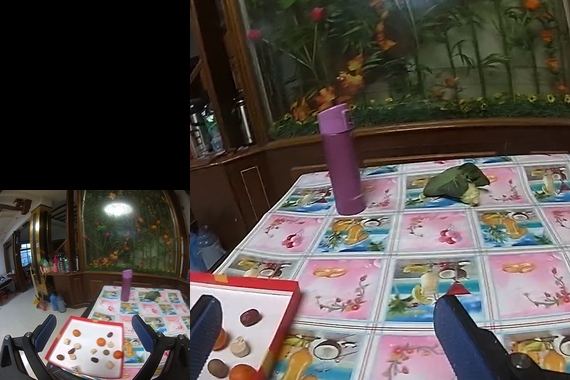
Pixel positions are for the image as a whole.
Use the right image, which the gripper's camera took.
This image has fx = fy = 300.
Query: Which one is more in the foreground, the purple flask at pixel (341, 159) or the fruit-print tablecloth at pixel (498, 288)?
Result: The fruit-print tablecloth.
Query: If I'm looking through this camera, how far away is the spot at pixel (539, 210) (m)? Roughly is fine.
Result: Around 0.54 meters.
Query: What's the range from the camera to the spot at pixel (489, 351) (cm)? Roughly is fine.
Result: Around 8 centimeters.
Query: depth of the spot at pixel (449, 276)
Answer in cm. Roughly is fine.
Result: Around 41 centimeters.
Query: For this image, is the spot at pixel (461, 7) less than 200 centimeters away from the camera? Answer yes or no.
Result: Yes.
